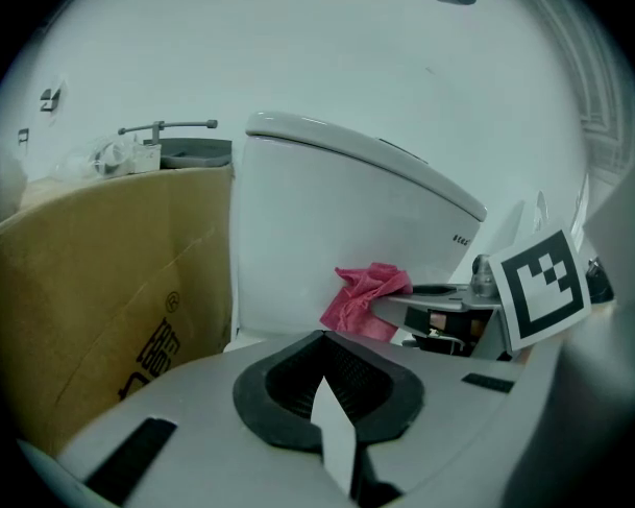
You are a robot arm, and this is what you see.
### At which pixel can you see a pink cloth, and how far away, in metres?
(362, 295), 0.157m

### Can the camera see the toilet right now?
Yep.

